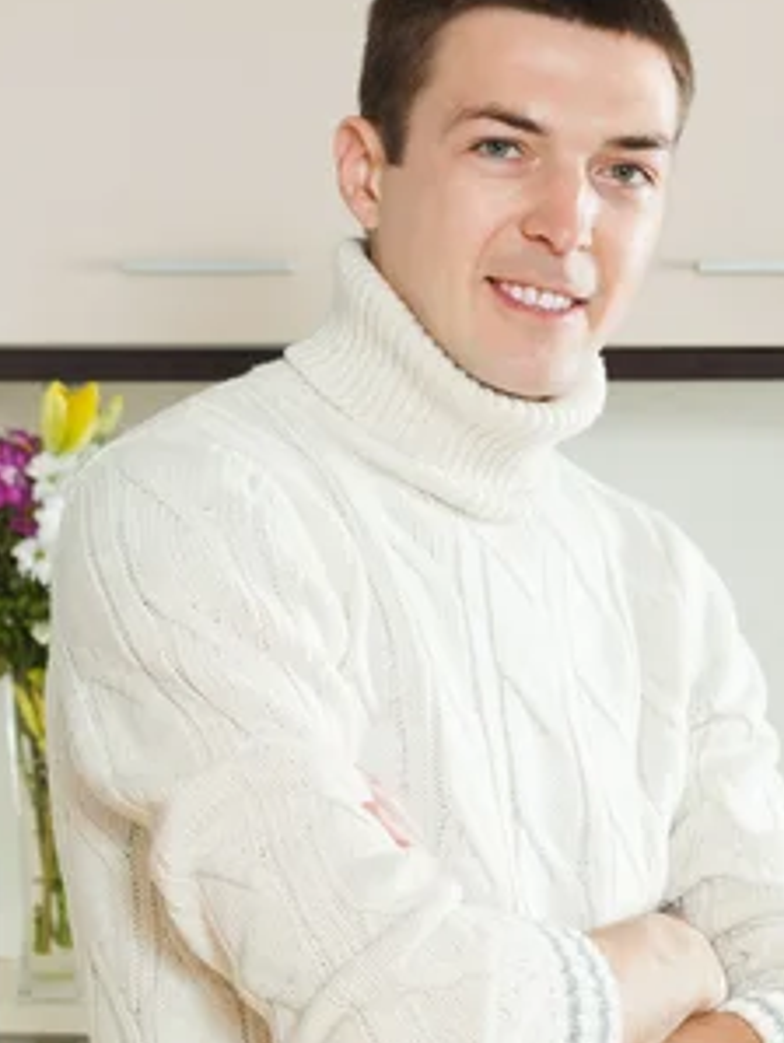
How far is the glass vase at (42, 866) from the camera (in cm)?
296.2
